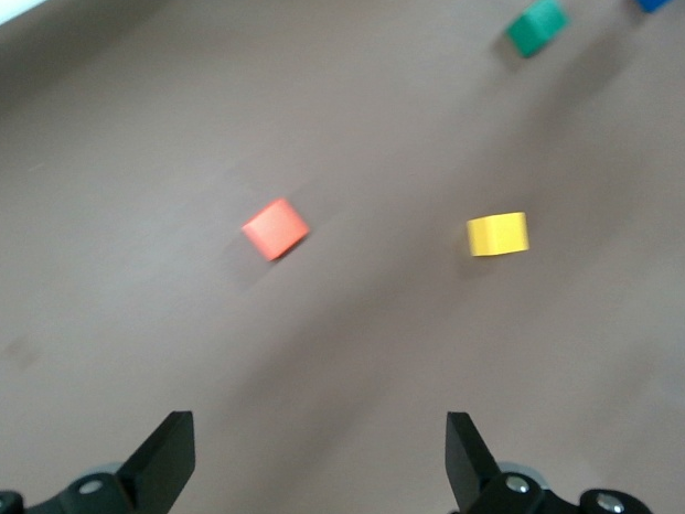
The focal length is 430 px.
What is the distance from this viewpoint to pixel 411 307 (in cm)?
56.0

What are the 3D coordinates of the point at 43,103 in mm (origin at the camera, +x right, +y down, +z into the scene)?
(-326, -168, 468)

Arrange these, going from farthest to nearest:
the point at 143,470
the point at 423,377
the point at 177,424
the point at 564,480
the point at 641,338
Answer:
the point at 641,338 → the point at 564,480 → the point at 423,377 → the point at 177,424 → the point at 143,470

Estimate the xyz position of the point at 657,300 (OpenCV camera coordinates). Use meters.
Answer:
(0.495, 0.069, 0.657)

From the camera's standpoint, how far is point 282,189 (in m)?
0.526

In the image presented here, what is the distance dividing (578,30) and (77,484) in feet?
2.588

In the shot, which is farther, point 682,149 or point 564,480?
point 682,149

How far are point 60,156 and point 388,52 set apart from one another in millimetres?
415

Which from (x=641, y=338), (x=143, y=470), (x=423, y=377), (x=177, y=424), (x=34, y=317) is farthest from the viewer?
(x=641, y=338)

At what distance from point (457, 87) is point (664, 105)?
368 mm

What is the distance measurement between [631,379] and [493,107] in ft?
1.515

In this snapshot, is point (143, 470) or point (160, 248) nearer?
point (143, 470)

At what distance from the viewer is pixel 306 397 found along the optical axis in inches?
20.63

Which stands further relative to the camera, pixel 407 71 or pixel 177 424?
pixel 407 71

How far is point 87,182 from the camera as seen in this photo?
476 mm

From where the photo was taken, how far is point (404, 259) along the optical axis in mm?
560

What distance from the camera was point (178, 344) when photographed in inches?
19.38

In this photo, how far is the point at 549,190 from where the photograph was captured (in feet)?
2.022

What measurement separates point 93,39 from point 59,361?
0.359 meters

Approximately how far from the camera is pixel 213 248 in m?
0.505

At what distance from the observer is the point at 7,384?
1.482 feet

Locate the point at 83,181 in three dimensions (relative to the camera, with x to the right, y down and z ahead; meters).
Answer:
(-0.287, -0.084, 0.475)

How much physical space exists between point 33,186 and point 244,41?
29.0 cm
